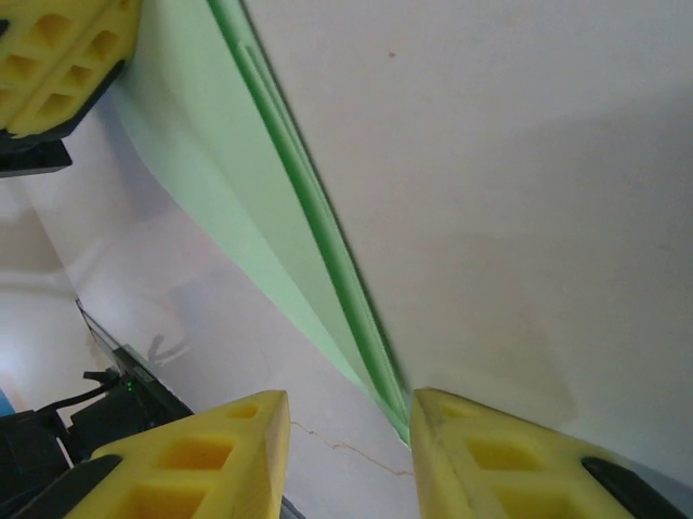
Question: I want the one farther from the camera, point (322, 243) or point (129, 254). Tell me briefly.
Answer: Point (129, 254) is farther.

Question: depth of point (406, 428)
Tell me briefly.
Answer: I'd estimate 10.2 cm.

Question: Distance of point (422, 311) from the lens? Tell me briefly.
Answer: 8.4 cm or so.

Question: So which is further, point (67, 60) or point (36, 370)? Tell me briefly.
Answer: Point (36, 370), it's more distant.

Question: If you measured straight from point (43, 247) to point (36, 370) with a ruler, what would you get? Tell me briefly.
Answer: It comes to 17.4 cm.

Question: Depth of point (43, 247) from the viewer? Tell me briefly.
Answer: Somewhere near 57.2 cm.

